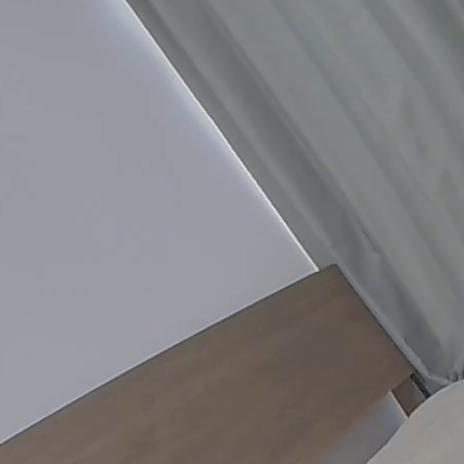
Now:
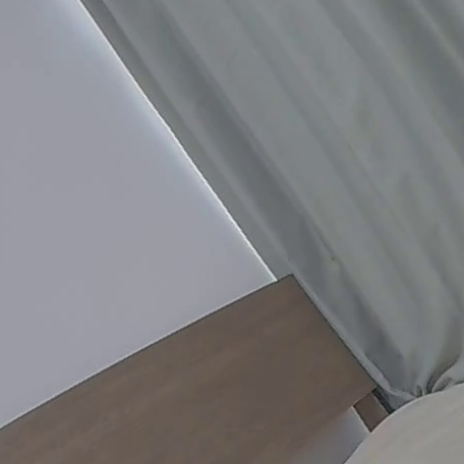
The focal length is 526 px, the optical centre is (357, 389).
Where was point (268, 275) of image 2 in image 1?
[311, 264]
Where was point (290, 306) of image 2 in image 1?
[334, 294]
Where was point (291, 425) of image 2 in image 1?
[336, 406]
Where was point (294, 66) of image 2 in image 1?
[340, 67]
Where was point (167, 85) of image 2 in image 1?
[214, 83]
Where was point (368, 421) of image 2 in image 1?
[406, 406]
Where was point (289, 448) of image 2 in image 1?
[335, 427]
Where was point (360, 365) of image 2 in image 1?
[399, 351]
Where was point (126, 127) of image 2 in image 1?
[174, 122]
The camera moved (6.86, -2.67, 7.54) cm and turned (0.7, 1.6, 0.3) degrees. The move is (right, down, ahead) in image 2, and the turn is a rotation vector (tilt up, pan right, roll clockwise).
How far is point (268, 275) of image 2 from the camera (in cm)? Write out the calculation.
Same point in image 1: (311, 264)
Lens distortion: small
Without the rotation = (311, 264) rotated by (-0.7, -1.6, -0.3) degrees = (296, 271)
Shift in x = 296 - 268 = 28 px
Pixels from centre = 296 - 357 = -61 px
Depth = (focal length × move right - pixels from centre × move ahead) / shift = (526 × 6.86 - (-61) × 7.54) / 28 = (3608.36 - (-459.94)) / 28 = 4068.3 / 28 = 145.3 cm
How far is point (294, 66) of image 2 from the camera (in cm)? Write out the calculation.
Same point in image 1: (340, 67)
Lens distortion: too large to triangulate
Estimated depth ≈ 110.8 cm
